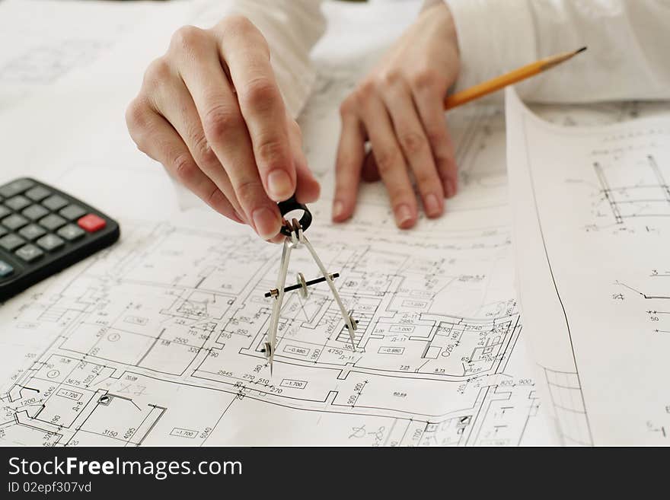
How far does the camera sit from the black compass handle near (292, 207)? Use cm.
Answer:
Its depth is about 49.7 centimeters.
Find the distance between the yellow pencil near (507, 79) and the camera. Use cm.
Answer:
About 64.4 centimeters.
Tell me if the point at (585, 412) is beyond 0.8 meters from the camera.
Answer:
No
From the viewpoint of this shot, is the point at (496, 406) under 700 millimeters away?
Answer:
Yes
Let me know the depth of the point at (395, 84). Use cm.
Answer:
Approximately 66.8 centimeters.
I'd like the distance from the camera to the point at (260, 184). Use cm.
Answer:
Roughly 50.2 centimeters from the viewpoint.
